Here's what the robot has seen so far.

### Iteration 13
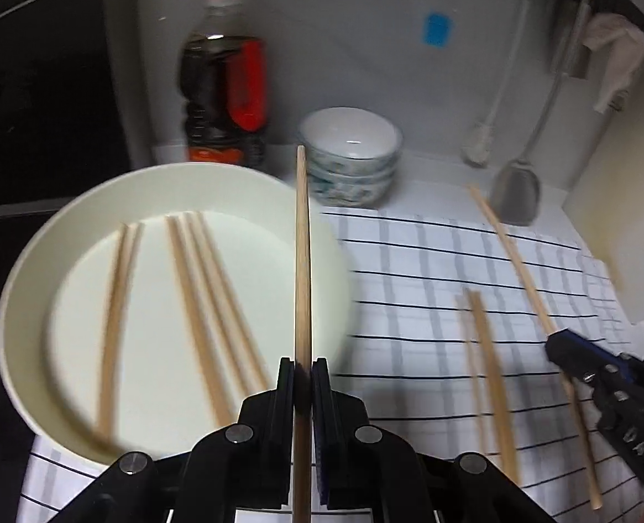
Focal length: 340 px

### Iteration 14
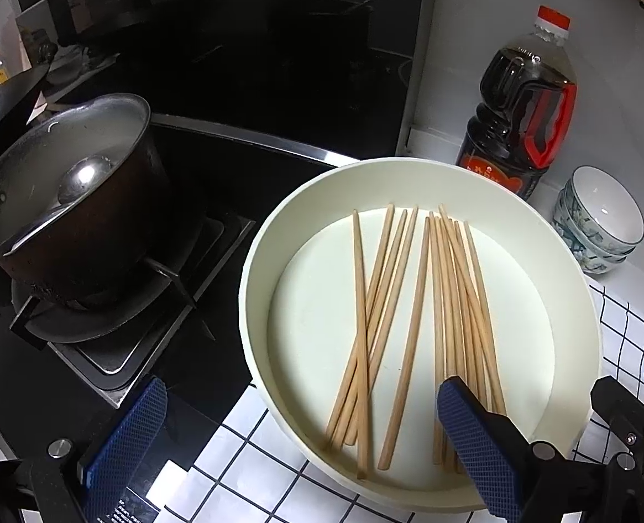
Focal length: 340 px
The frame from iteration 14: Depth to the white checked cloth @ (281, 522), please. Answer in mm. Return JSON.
{"value_mm": 196}
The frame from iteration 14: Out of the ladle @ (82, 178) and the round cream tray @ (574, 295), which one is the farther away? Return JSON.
{"value": "ladle"}
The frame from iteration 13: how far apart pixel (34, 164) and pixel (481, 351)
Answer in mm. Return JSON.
{"value_mm": 594}
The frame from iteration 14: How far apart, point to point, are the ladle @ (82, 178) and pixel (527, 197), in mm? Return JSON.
{"value_mm": 475}
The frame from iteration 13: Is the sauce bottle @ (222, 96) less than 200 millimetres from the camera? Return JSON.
{"value": false}
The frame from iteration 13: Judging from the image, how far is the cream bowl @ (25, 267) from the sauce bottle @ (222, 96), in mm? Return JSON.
{"value_mm": 251}
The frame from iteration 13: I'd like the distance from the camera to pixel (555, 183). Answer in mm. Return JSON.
{"value_mm": 516}
